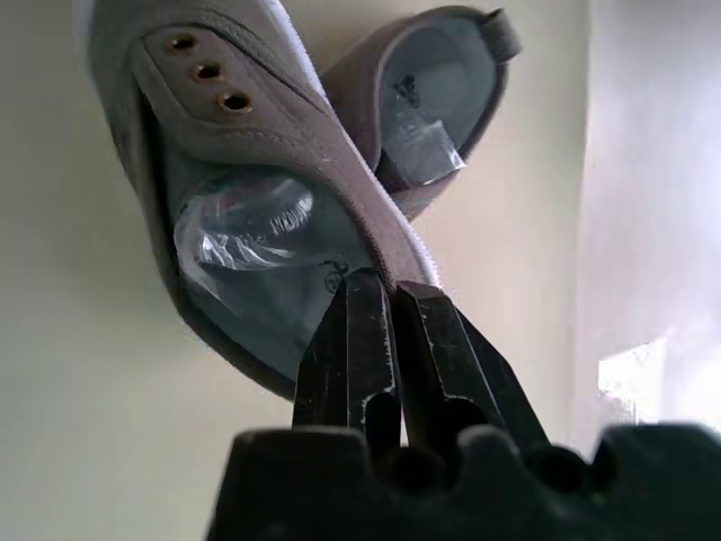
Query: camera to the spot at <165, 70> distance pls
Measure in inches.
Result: 4.4in
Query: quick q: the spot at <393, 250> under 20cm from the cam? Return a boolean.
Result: true
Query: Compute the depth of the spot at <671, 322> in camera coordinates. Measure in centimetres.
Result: 30.6cm
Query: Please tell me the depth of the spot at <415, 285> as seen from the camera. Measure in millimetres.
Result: 104mm
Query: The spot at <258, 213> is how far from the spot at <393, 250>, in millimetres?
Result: 36mm
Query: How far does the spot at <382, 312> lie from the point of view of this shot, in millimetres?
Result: 83mm
